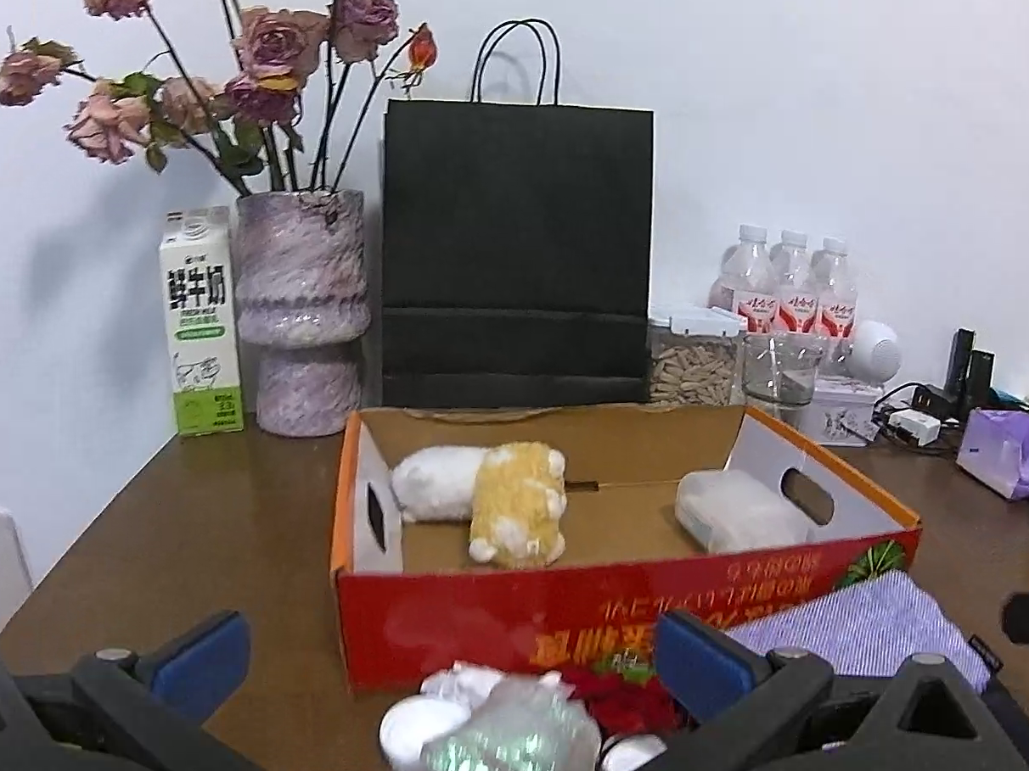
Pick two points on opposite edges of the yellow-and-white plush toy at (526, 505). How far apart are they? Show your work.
Real size ≈ 5.7 cm
Edge pixels: (473, 504), (565, 506)
Size in pixels = √((565 − 473)² + (506 − 504)²) = 92 px
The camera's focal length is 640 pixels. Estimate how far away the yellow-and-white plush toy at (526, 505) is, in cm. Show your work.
Distance from the camera = focal length × real size / size in pixels = 640 × 5.7 / 92 = 39.7 cm
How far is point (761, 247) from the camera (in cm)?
63.4
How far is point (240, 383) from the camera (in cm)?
63.6
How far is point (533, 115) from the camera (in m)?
0.527
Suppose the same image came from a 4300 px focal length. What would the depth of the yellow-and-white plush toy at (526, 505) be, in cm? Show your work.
Distance from the camera = focal length × real size / size in pixels = 4300 × 5.7 / 92 = 266.4 cm
